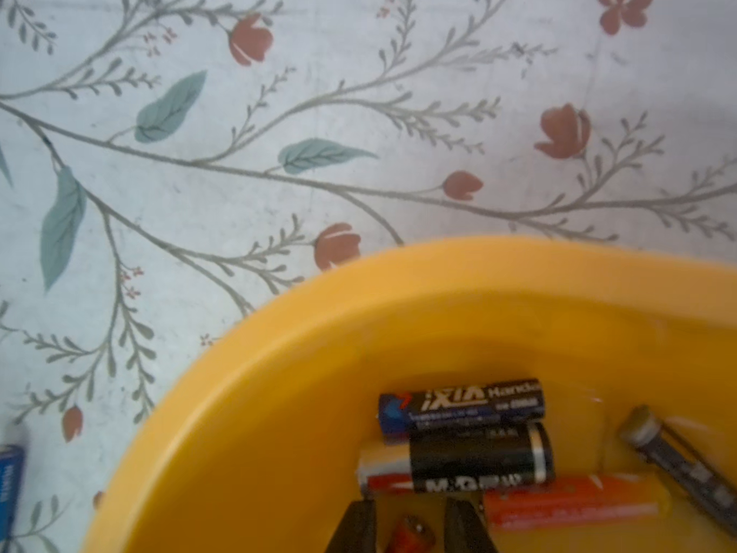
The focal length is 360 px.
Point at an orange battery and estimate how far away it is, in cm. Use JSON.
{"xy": [605, 496], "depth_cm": 9.0}
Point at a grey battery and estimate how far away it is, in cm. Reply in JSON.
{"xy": [663, 449], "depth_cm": 9.0}
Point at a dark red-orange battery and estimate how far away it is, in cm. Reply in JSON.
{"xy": [411, 541], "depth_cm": 9.4}
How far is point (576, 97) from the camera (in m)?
0.110
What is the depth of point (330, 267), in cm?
11.5
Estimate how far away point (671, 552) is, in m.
0.093
